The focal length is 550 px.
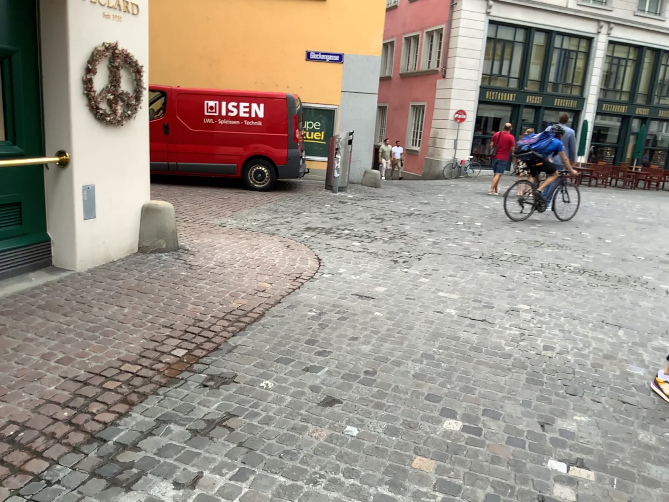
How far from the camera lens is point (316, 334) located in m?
3.84

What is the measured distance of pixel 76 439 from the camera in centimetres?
250

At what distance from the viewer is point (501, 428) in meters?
2.73

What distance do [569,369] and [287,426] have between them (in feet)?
6.16

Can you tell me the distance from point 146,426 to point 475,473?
59.8 inches

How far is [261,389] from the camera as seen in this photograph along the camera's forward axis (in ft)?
9.96

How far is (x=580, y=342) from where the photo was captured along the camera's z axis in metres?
3.91

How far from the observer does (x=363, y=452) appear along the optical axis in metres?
2.48

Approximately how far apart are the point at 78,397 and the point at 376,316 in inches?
85.0

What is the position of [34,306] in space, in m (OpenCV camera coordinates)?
(-2.10, 0.39, 3.95)

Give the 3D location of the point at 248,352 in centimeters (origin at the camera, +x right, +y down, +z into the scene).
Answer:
(-51, 64, 351)

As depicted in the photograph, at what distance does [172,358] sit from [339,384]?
1.03m

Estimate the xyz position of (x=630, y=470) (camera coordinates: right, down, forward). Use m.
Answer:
(1.33, 0.97, 2.45)

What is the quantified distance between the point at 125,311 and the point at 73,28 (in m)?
2.27

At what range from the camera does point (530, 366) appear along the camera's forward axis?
11.4 ft

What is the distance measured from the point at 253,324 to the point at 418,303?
1403 millimetres

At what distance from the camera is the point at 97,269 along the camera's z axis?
4883 millimetres

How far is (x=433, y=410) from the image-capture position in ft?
9.45
